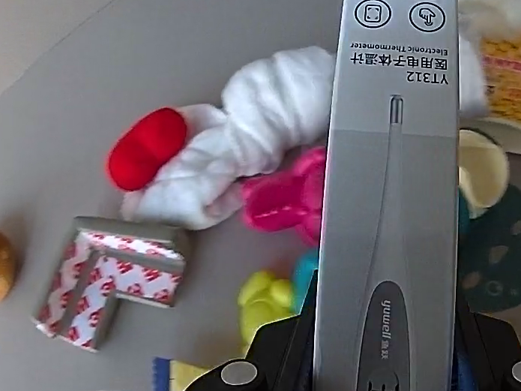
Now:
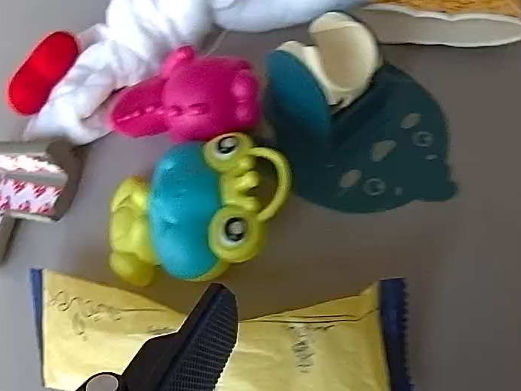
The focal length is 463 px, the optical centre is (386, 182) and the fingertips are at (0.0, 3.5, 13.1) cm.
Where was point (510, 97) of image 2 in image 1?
out of view
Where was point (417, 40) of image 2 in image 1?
[517, 150]
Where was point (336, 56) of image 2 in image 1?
[483, 176]
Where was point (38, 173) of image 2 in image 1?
[150, 256]
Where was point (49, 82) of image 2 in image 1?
[158, 161]
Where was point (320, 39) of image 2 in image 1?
[465, 157]
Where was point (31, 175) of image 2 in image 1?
[140, 257]
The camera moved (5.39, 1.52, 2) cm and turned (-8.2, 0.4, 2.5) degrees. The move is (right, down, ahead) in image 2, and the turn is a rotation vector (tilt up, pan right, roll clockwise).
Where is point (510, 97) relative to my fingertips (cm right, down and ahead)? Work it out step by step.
In image 1: out of view, so can't triangulate
Depth by eye ≈ 21.5 cm
Right of the camera ≈ 6.0 cm
Down from the camera ≈ -4.1 cm
From the fingertips = (right, down, depth) - fingertips = (6.0, -4.1, 21.5) - (0.0, 3.5, 13.1) = (6.0, -7.6, 8.4) cm
Between the fingers? no
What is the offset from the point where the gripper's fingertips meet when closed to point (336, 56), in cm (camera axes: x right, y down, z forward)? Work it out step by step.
In image 1: (483, 176)
Lens distortion: small
With the camera's turn undone = (483, 176) rotated by (8.2, -0.4, -2.5) degrees = (479, 105)
Shift in x = 479 - 336 = 143 px
Pixels from centre = 479 - 386 = 93 px
Depth = (focal length * move right - pixels from centre * move ahead) / shift = (463 * 5.39 - 93 * 2) / 143 = (2495.57 - 186) / 143 = 2309.57 / 143 = 16.2 cm
Right of the camera = (x - centre x) * depth / focal length = (336 - 386) * 16.2 / 463 = -1.7 cm
Down from the camera = (y - centre y) * depth / focal length = (56 - 182) * 16.2 / 463 = -4.4 cm
From the fingertips = (right, down, depth) - fingertips = (-1.7, -4.4, 16.2) - (0.0, 3.5, 13.1) = (-1.7, -7.9, 3.1) cm
Between the fingers? no
